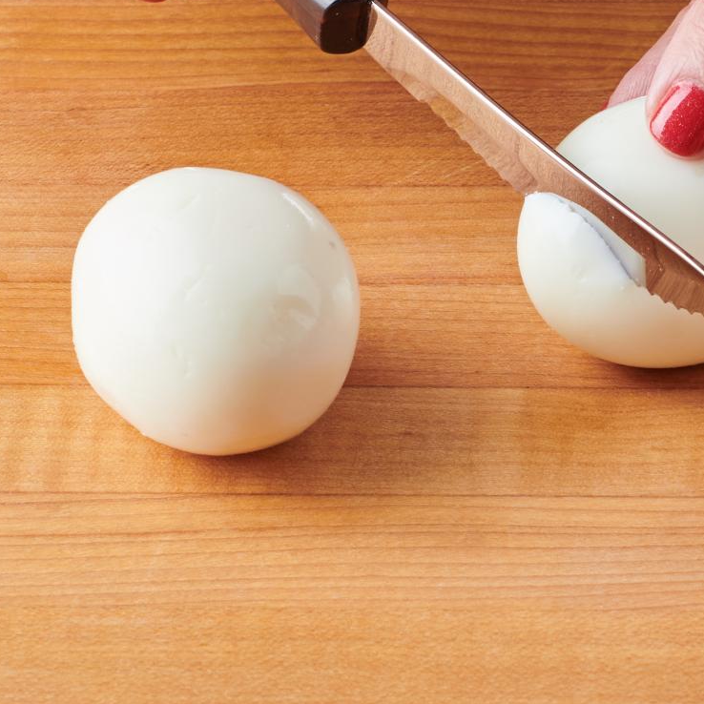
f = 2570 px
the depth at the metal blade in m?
0.397 m
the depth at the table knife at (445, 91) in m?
0.415 m
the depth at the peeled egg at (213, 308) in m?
0.376 m
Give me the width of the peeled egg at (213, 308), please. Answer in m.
0.044 m
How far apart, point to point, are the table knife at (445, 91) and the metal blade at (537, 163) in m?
0.026 m
